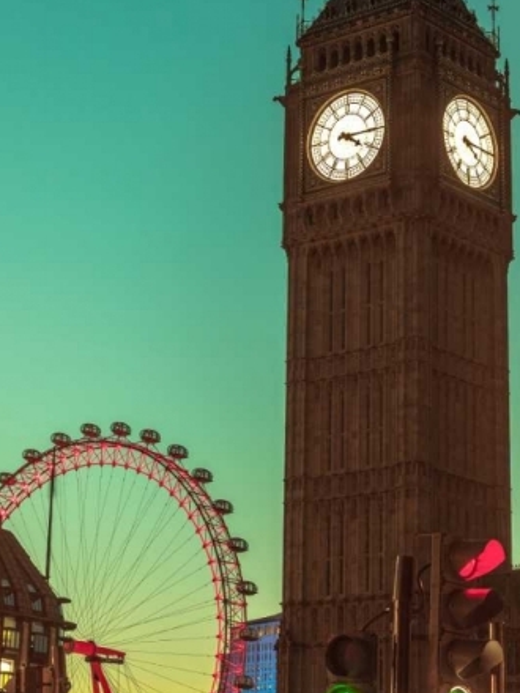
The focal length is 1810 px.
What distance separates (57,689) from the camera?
19.4 meters

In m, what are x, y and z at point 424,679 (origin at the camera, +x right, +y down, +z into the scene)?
(1.22, 2.47, 13.51)

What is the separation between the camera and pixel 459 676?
1323 centimetres

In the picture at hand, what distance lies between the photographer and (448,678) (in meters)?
13.2

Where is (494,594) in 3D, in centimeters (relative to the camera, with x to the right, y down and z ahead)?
(170, 180, 1319)

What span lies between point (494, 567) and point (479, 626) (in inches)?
22.4

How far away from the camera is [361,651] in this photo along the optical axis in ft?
44.6

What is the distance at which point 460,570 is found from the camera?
13159 mm

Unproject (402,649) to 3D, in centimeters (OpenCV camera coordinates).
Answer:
(105, 223, 1337)

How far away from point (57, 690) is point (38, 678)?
1.51ft

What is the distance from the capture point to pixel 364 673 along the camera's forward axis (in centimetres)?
1363

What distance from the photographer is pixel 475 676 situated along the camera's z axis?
1333 cm

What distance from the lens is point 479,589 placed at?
13141 millimetres

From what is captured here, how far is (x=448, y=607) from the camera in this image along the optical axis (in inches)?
517
